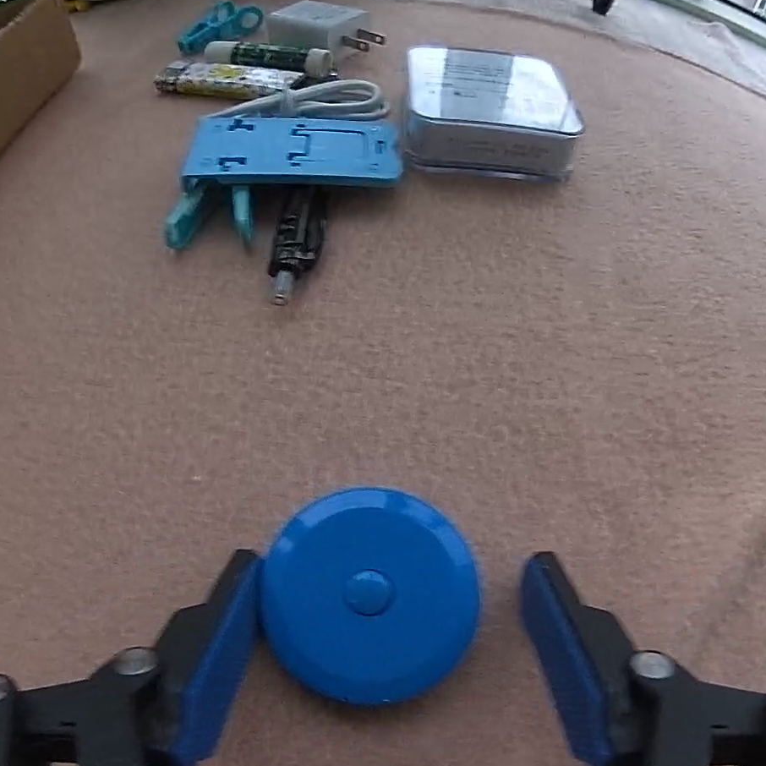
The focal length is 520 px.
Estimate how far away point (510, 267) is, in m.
0.168
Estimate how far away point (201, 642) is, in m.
0.080
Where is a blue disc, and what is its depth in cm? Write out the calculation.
Pixel: (369, 584)
Opposite edges: (260, 596), (479, 596)
Apparent size = 479 - 260 = 219 px
Real size: about 4.7 cm
Distance = focal length * real size / apparent size = 520 * 4.7 / 219 = 11.2 cm
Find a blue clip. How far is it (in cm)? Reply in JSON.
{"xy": [227, 23], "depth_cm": 22.7}
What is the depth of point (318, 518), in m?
0.113
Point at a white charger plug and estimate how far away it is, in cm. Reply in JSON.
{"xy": [307, 23], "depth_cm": 20.7}
